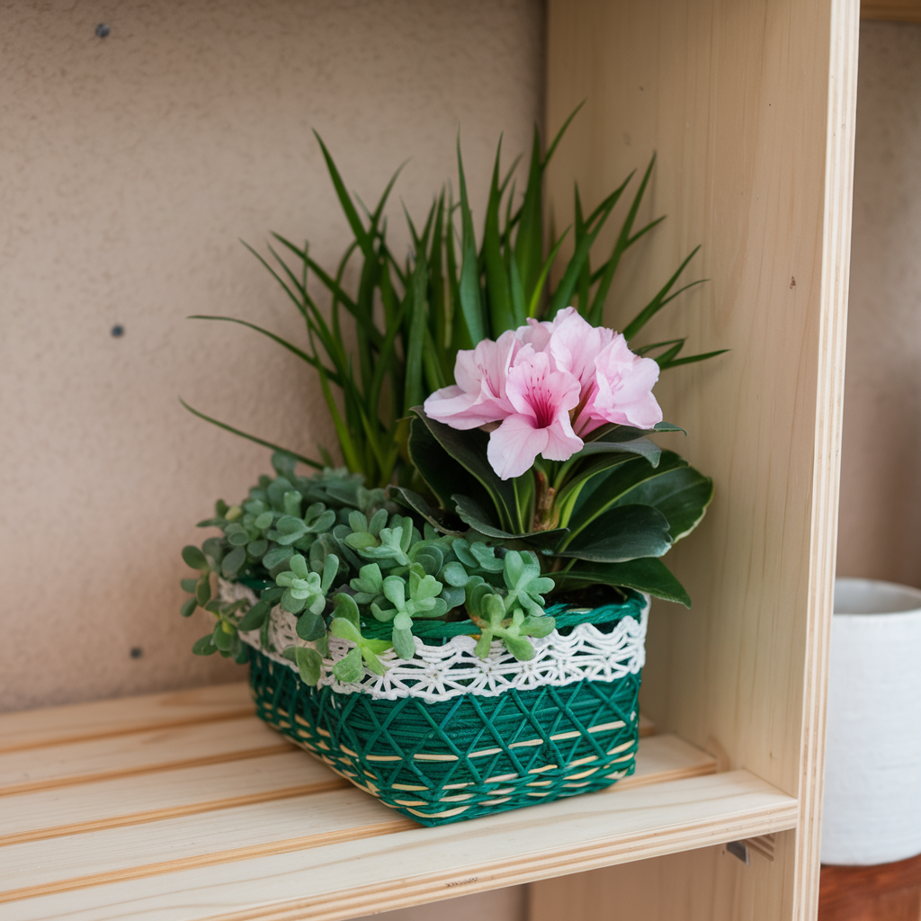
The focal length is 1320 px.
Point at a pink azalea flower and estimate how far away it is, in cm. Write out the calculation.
Pixel: (546, 389)
Opposite edges: (426, 412), (657, 370)
Size in pixels = sqrt((657 - 426)^2 + (412 - 370)^2) = 235 px
Actual size ≈ 11.7 cm
Depth = focal length * actual size / size in pixels = 1320 * 11.7 / 235 = 65.7 cm
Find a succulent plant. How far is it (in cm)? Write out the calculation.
Pixel: (355, 574)
Opposite edges: (184, 551), (540, 596)
Size in pixels = sqrt((540 - 184)^2 + (596 - 551)^2) = 359 px
Actual size ≈ 18.0 cm
Depth = focal length * actual size / size in pixels = 1320 * 18.0 / 359 = 66.2 cm
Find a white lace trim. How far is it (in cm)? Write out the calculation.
Pixel: (466, 664)
Opposite edges: (241, 639), (643, 664)
Size in pixels = sqrt((643 - 241)^2 + (664 - 639)^2) = 403 px
Actual size ≈ 20.2 cm
Depth = focal length * actual size / size in pixels = 1320 * 20.2 / 403 = 66.2 cm
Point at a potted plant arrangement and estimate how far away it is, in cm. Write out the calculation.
Pixel: (459, 514)
Opposite edges: (415, 818), (536, 133)
Size in pixels = sqrt((536 - 415)^2 + (818 - 133)^2) = 696 px
Actual size ≈ 36.5 cm
Depth = focal length * actual size / size in pixels = 1320 * 36.5 / 696 = 69.2 cm
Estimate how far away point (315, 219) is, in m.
0.89
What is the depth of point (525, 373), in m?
0.66
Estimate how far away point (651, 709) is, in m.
0.83
